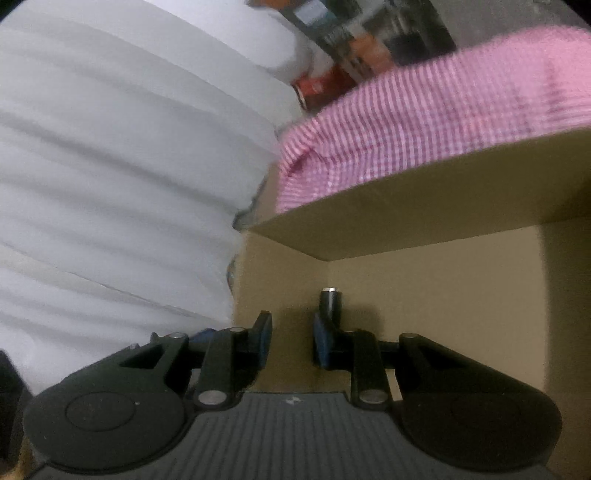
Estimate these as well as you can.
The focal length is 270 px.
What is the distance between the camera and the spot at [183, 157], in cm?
106.2cm
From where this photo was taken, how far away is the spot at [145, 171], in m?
0.963m
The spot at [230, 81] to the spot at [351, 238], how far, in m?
1.209m
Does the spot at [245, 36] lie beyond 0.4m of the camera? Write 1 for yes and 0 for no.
1
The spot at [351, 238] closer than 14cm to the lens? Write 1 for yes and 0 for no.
0
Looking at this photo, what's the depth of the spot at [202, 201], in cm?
119.5cm
